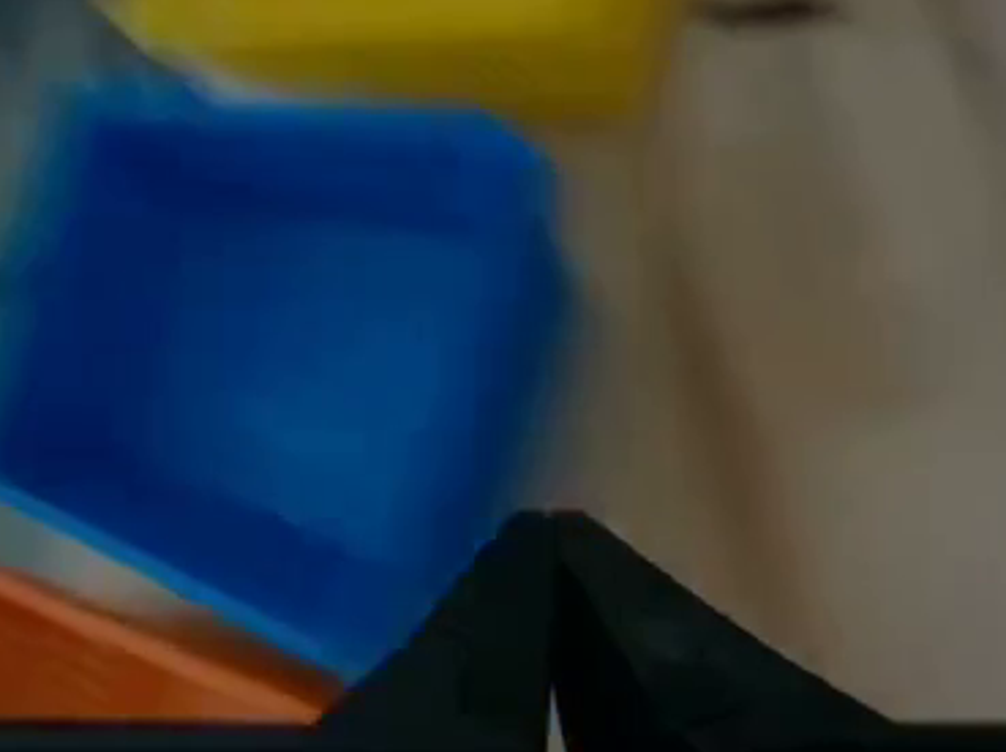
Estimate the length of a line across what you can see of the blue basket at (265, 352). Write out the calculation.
Real span ~ 12.1 cm
Opposite edges: (185, 596), (343, 109)
Span in the image = sqrt((343 - 185)**2 + (596 - 109)**2) = 512 px
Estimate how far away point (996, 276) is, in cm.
32.1
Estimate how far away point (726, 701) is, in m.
0.062
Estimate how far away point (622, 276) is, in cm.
39.4
